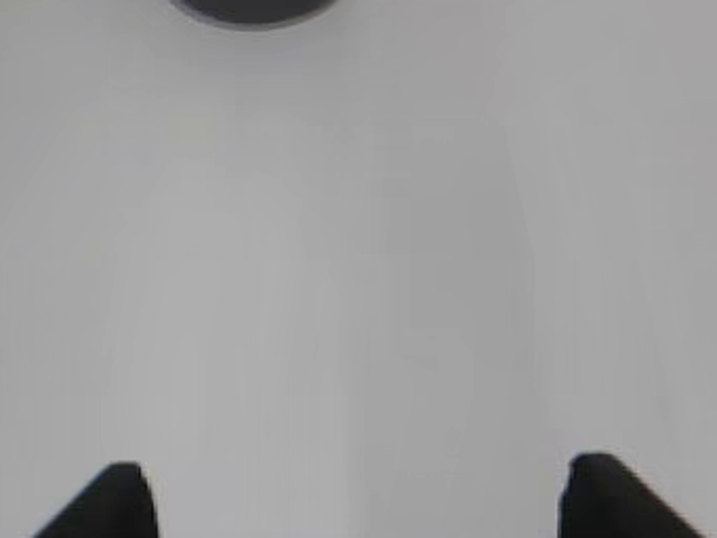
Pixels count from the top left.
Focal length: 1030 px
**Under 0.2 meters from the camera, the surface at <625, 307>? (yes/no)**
No

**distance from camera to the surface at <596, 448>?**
31.4 centimeters

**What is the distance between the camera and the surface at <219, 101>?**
40.9 centimeters

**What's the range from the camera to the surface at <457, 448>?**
31.5 centimeters

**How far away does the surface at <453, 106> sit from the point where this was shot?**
40.3 centimeters

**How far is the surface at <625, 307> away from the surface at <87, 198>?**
19.6 centimeters

